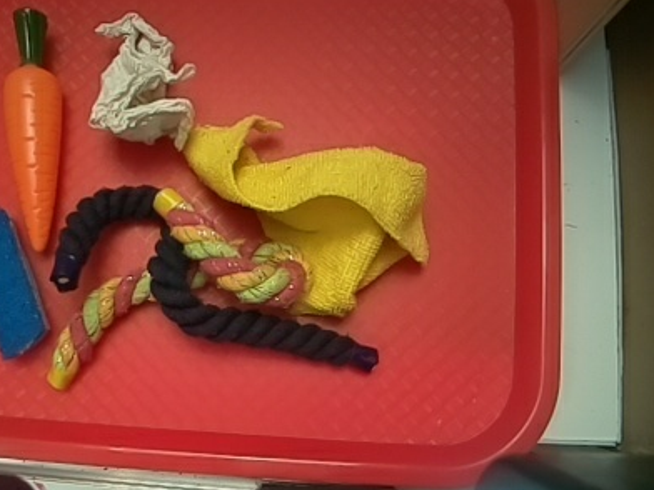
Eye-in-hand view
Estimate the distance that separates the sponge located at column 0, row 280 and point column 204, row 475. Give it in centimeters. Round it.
about 15 centimeters
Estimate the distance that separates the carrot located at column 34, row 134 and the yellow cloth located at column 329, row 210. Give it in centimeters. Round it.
about 16 centimeters
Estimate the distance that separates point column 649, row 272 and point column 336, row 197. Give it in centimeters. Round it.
about 17 centimeters
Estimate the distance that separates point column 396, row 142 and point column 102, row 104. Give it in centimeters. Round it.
about 16 centimeters
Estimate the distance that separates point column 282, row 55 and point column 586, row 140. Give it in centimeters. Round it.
about 18 centimeters
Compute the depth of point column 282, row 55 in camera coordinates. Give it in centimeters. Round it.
about 32 centimeters
